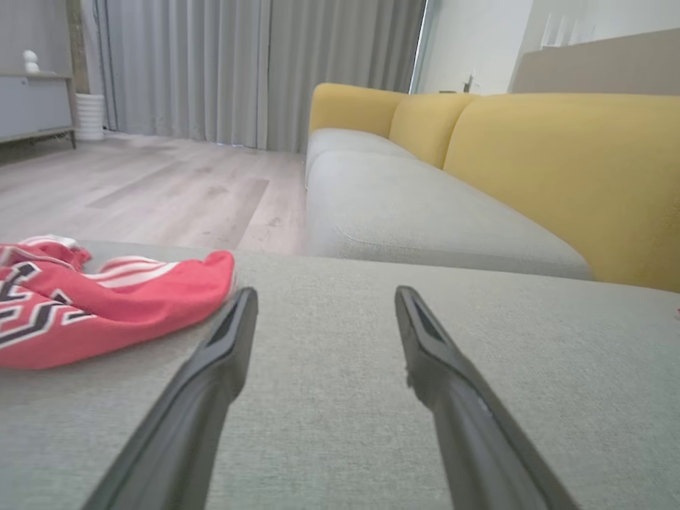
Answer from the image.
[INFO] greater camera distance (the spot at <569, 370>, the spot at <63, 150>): The spot at <63, 150>.
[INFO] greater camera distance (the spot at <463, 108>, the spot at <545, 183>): The spot at <463, 108>.
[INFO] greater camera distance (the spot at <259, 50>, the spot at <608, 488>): The spot at <259, 50>.
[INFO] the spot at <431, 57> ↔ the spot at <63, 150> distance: 3.0 metres.
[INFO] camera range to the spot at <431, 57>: 3.0 metres.
